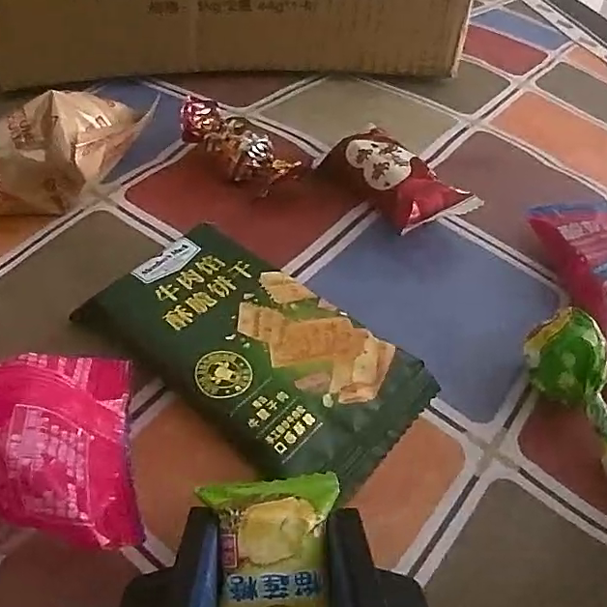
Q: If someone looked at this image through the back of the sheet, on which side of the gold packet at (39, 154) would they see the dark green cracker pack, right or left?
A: left
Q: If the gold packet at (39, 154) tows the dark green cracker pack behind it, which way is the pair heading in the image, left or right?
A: left
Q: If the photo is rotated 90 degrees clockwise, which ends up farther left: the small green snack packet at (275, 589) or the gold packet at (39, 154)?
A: the small green snack packet
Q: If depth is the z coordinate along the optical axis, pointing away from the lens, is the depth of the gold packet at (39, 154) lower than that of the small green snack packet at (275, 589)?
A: no
